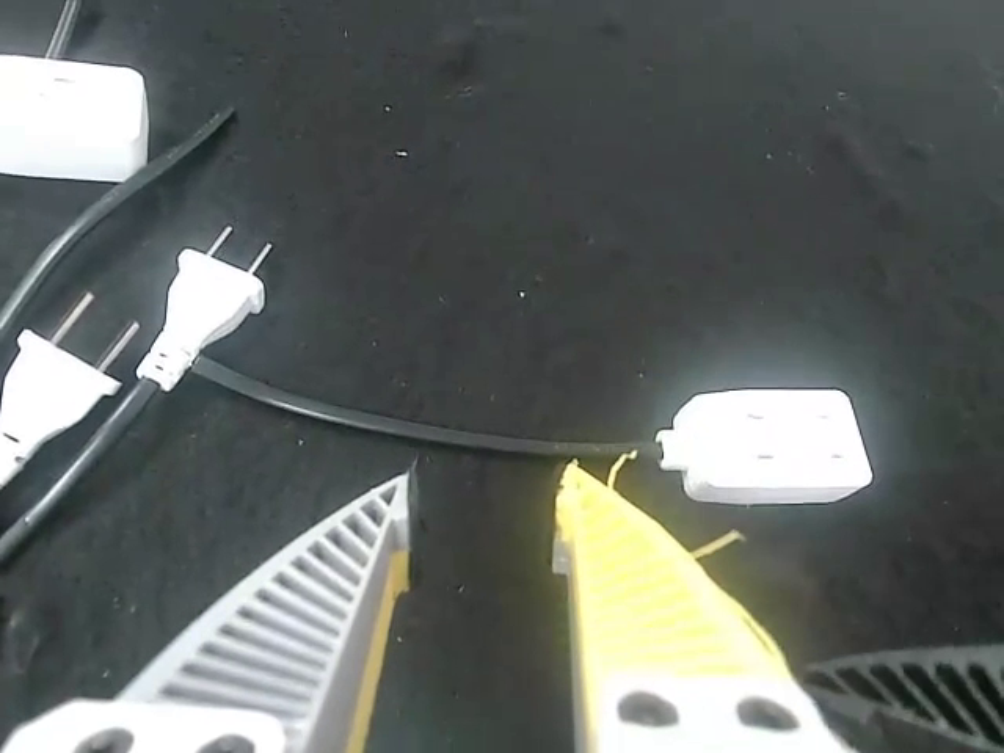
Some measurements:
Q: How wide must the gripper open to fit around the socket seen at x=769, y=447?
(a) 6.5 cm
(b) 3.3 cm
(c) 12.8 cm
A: (b)
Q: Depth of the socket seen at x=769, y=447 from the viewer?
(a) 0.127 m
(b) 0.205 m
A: (b)
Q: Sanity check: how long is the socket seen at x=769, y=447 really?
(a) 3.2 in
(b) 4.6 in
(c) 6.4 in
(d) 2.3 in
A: (d)
